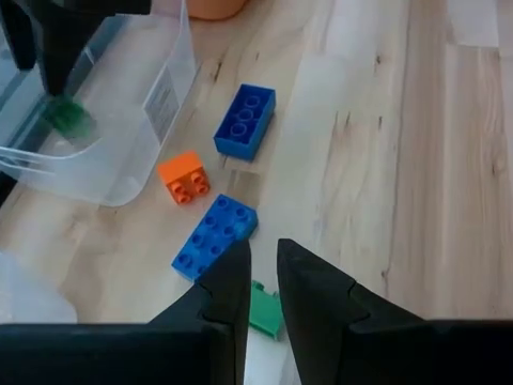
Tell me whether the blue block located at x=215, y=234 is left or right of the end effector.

left

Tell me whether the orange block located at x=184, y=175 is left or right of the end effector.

left

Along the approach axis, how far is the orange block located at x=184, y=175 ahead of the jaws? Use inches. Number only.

6.0

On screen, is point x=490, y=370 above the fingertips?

no

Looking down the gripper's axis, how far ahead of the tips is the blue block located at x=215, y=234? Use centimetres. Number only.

12.5

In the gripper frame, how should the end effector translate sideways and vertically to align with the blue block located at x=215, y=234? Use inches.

left 0.8, down 2.1

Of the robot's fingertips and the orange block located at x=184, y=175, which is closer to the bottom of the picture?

the robot's fingertips

